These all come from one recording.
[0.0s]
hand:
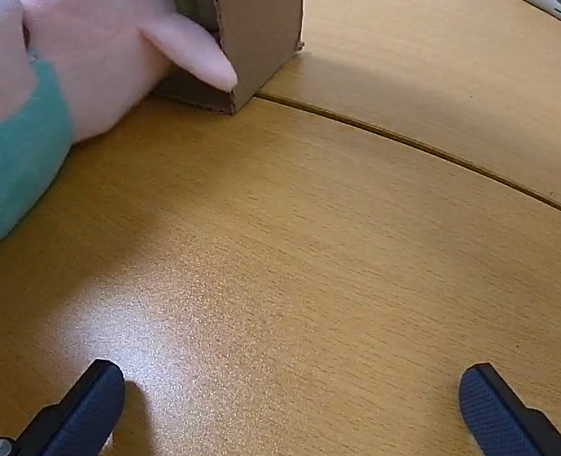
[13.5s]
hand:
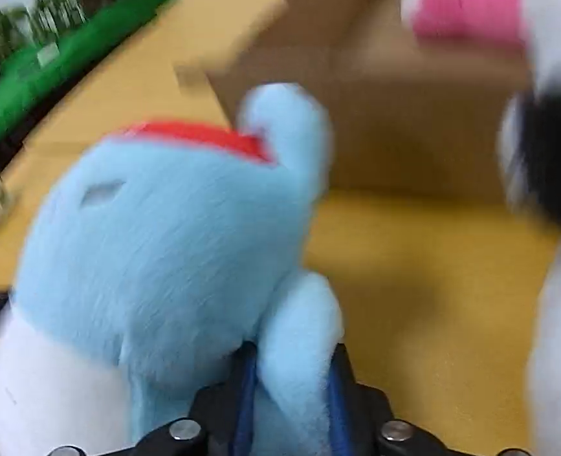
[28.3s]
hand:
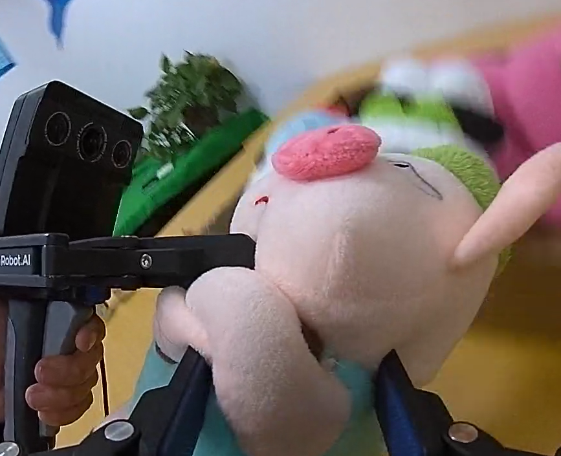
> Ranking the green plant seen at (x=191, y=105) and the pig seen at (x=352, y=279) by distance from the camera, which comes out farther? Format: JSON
{"result": "green plant"}
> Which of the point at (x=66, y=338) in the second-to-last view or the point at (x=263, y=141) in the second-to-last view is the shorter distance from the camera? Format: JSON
{"result": "point at (x=66, y=338) in the second-to-last view"}
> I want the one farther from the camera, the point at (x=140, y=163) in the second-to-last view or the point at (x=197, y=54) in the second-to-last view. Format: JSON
{"result": "point at (x=197, y=54) in the second-to-last view"}
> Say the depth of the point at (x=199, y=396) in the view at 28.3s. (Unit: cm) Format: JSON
{"result_cm": 10.3}
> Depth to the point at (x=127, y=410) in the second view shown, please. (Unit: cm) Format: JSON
{"result_cm": 9.4}
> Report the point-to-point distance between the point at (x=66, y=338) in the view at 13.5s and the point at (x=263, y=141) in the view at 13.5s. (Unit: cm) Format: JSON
{"result_cm": 8.8}
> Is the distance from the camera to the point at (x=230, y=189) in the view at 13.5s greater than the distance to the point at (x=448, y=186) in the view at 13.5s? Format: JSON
{"result": false}
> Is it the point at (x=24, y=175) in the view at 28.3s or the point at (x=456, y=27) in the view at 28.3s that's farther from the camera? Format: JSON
{"result": "point at (x=456, y=27) in the view at 28.3s"}
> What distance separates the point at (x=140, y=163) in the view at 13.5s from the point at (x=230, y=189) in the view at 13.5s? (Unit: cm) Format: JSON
{"result_cm": 3.0}
